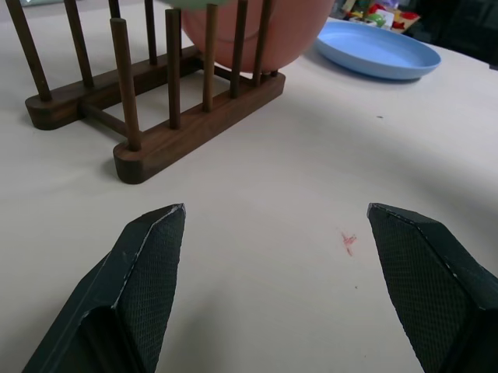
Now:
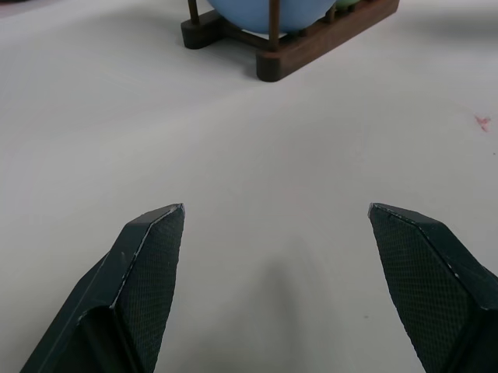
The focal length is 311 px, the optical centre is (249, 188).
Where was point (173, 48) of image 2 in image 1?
[16, 127]
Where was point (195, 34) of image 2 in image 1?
[46, 113]
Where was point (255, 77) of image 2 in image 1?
[115, 176]
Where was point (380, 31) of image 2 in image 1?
[263, 117]
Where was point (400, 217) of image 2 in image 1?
on the gripper
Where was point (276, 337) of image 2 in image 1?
out of view
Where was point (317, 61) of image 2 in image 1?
[192, 155]
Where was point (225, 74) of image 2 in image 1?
[77, 169]
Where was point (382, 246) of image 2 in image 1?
on the gripper
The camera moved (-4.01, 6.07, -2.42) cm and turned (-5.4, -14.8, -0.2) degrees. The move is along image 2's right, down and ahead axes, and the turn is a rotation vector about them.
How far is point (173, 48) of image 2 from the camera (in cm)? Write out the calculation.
Match in image 1: (16, 127)
Lens distortion: small
Without the rotation = (16, 127) rotated by (5.4, 14.8, 0.2) degrees = (120, 106)
Disparity in y = 106 - 48 = 58 px
Pixels from centre = 106 - 188 = -82 px
Depth = (focal length · move down - pixels from centre · move ahead) / disparity = (311 · 6.07 - (-82) · (-2.42)) / 58 = (1887.77 - 198.44) / 58 = 1689.33 / 58 = 29.1 cm
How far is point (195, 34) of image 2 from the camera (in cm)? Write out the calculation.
Match in image 1: (46, 113)
Lens distortion: small
Without the rotation = (46, 113) rotated by (5.4, 14.8, 0.2) degrees = (143, 92)
Disparity in y = 92 - 34 = 58 px
Pixels from centre = 92 - 188 = -96 px
Depth = (focal length · move down - pixels from centre · move ahead) / disparity = (311 · 6.07 - (-96) · (-2.42)) / 58 = (1887.77 - 232.32) / 58 = 1655.45 / 58 = 28.5 cm
